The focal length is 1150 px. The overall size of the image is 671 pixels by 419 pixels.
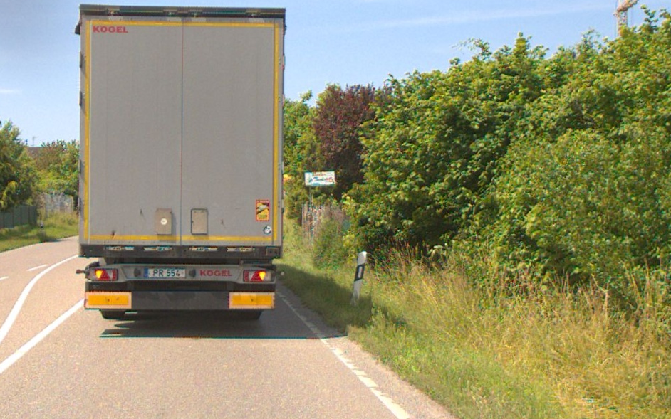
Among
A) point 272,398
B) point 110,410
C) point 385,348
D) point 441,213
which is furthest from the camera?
point 441,213

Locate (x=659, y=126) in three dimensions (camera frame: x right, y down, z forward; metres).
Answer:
(3.67, -0.91, 13.57)

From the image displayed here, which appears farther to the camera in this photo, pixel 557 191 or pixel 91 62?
pixel 91 62

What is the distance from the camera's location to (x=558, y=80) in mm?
21328

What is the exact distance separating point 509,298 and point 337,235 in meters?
14.9

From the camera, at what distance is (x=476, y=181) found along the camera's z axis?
66.3ft

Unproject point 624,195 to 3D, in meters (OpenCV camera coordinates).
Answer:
(3.03, -0.13, 12.50)

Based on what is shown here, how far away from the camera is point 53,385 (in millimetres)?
10024

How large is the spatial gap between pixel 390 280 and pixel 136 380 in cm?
1276

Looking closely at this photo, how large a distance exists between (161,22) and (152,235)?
248cm

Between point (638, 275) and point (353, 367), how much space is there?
2945 mm

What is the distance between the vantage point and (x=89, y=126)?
45.4 feet

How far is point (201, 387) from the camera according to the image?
10149 mm

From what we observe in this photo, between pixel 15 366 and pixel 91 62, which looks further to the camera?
pixel 91 62

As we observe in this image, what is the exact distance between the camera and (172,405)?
9152mm

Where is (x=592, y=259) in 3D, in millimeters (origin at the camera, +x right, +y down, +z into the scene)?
(2650, 496, 12283)

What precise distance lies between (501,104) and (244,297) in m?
7.38

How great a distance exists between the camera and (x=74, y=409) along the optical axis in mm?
9002

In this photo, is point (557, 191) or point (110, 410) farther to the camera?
point (557, 191)

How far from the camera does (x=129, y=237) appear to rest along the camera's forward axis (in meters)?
13.7

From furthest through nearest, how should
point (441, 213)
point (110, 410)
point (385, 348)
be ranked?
point (441, 213), point (385, 348), point (110, 410)

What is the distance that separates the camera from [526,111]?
19428 mm

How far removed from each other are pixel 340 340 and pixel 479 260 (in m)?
3.92
